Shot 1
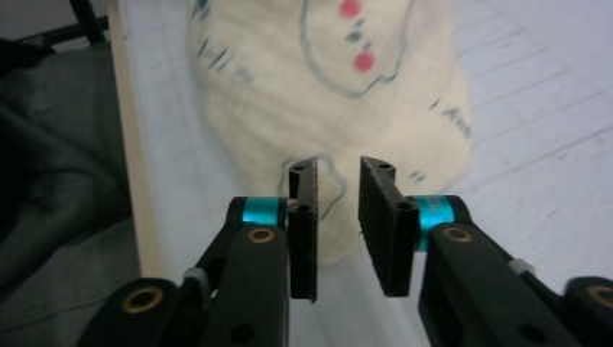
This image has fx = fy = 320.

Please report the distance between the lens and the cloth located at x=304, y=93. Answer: 5.4 in
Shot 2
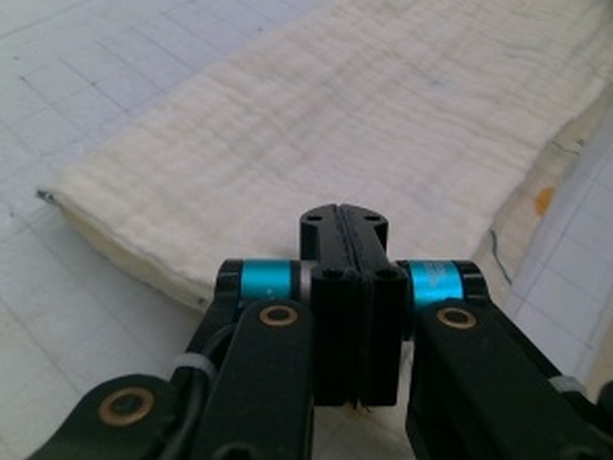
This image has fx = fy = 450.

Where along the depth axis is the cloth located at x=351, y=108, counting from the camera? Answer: 8.2 in
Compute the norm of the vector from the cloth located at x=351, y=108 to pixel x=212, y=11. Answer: 3.9 in
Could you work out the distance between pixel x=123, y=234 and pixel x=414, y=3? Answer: 8.8 in
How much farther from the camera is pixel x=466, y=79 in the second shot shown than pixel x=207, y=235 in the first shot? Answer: 3.5 in
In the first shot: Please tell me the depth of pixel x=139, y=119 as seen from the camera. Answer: 7.3 in
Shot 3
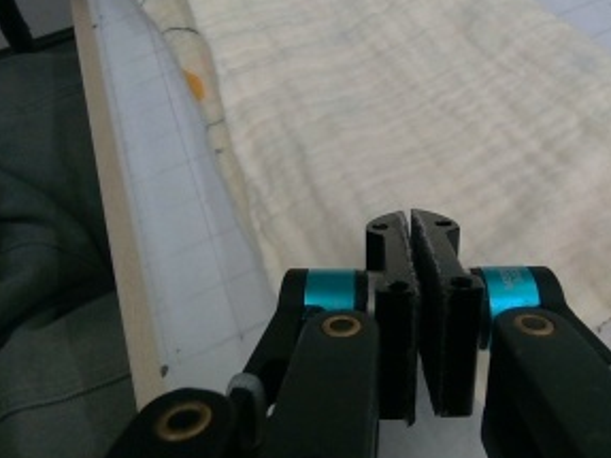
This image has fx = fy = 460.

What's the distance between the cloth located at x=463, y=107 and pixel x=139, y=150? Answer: 5.2 in
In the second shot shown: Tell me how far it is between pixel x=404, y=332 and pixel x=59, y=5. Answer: 9.5 in
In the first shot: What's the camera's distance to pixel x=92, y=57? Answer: 13.1 in
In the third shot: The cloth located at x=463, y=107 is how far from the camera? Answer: 6.9 in
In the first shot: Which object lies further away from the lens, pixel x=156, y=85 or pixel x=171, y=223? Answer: Pixel x=156, y=85
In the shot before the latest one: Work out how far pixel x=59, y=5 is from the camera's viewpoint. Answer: 8.8 in
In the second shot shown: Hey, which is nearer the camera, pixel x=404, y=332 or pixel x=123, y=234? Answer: Pixel x=404, y=332
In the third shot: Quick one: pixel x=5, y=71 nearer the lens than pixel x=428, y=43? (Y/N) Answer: N
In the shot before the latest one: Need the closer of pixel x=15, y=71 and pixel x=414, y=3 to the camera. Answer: Pixel x=15, y=71
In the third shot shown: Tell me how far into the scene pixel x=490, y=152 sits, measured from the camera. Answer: 6.3 in
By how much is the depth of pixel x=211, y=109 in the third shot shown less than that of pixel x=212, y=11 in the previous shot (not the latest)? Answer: 1.4 in
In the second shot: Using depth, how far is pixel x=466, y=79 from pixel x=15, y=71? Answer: 8.4 in
